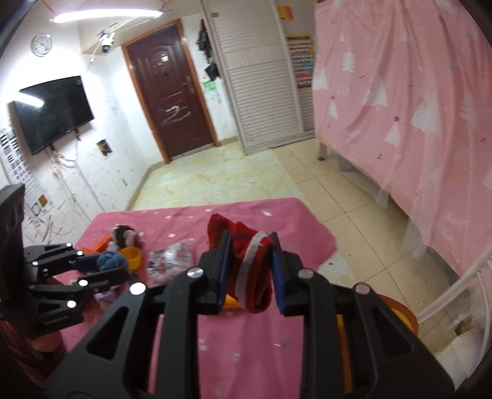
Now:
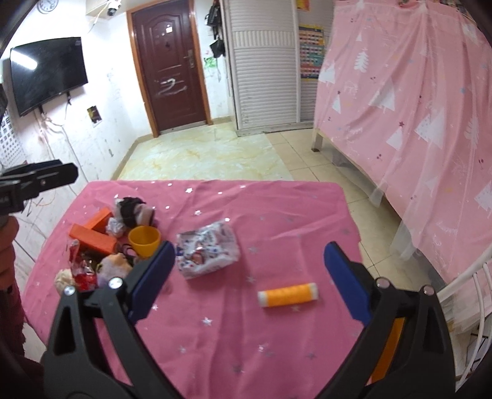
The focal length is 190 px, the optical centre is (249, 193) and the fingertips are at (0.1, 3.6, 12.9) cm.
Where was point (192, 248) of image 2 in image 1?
[159, 262]
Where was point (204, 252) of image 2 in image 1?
[164, 265]
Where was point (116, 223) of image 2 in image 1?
[113, 246]
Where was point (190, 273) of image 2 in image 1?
[155, 280]
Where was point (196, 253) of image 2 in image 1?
[160, 266]
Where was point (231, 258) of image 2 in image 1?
[180, 269]
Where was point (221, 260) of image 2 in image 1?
[174, 270]
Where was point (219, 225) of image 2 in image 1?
[180, 244]
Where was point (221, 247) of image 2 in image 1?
[177, 261]
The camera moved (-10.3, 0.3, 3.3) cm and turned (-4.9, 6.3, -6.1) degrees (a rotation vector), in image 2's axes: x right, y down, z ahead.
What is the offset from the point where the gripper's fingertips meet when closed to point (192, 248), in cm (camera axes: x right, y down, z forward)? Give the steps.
Match in image 1: (159, 262)
Lens distortion: too large to triangulate
Estimated depth ≈ 19.8 cm
Right of the camera ≈ -6.4 cm
Down from the camera ≈ 6.1 cm
From the fingertips = (right, down, depth) - fingertips = (-6.4, 6.1, 19.8) - (0.1, 3.6, 12.9) = (-6.5, 2.5, 6.9) cm
Between the fingers? no
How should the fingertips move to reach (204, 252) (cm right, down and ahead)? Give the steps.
Match in image 1: (164, 265)
Lens distortion: too large to triangulate
Estimated depth ≈ 19.2 cm
Right of the camera ≈ -4.9 cm
Down from the camera ≈ 6.4 cm
From the fingertips = (right, down, depth) - fingertips = (-4.9, 6.4, 19.2) - (0.1, 3.6, 12.9) = (-5.0, 2.8, 6.3) cm
Between the fingers? no
